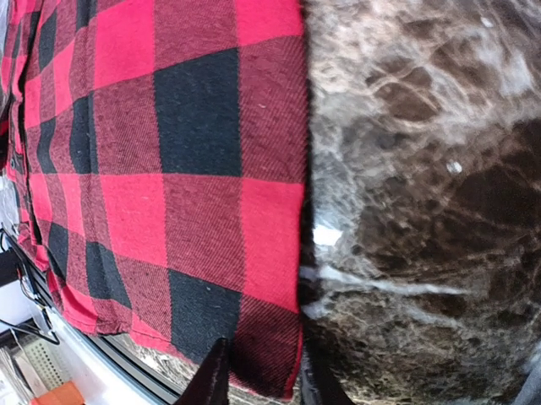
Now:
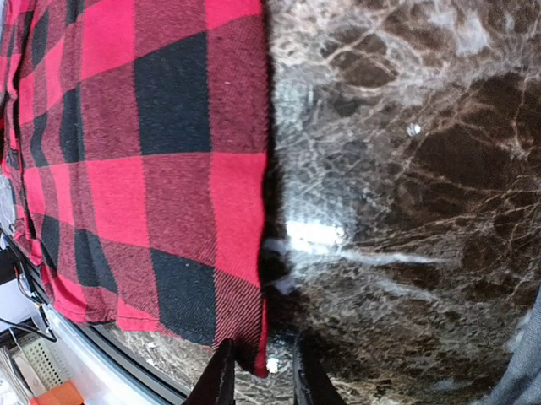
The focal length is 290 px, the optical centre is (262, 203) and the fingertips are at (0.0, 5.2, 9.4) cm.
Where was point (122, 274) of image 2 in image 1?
[136, 291]
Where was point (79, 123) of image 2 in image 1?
[92, 134]
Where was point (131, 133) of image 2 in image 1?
[151, 149]
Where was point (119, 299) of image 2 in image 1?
[133, 313]
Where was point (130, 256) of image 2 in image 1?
[146, 275]
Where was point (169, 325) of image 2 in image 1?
[180, 348]
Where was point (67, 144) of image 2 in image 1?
[78, 154]
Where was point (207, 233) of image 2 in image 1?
[235, 258]
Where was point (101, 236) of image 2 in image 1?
[116, 252]
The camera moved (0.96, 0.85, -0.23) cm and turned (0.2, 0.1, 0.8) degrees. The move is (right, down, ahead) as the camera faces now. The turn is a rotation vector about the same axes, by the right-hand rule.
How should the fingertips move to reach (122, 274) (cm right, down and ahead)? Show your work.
Match in image 1: (136, 291)
Lens distortion: large, but it has little effect on this depth
With the camera's turn undone = (136, 291) rotated by (-0.2, -0.1, -0.8) degrees = (137, 294)
Parallax in y = 294 − 274 = 20 px
Pixels from centre = 294 − 203 = 91 px
Depth = (focal length × move down − pixels from centre × move ahead) ÷ parallax = (290 × 0.85 − 91 × (-0.23)) ÷ 20 = (246.5 − (-20.93)) ÷ 20 = 267.43 ÷ 20 = 13.4 cm
Right of the camera ≈ -7.2 cm
Down from the camera ≈ 3.6 cm
From the fingertips = (right, down, depth) − fingertips = (-7.2, 3.6, 13.4) − (0.0, 5.2, 9.4) = (-7.2, -1.6, 4.0) cm
Would the fingertips close on that exact spot? no
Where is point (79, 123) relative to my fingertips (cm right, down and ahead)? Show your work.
Match in image 1: (92, 134)
Lens distortion: too large to triangulate
Depth by eye ≈ 12.1 cm
Right of the camera ≈ -9.1 cm
Down from the camera ≈ -4.0 cm
From the fingertips = (right, down, depth) − fingertips = (-9.1, -4.0, 12.1) − (0.0, 5.2, 9.4) = (-9.1, -9.2, 2.7) cm
Would the fingertips close on that exact spot? no
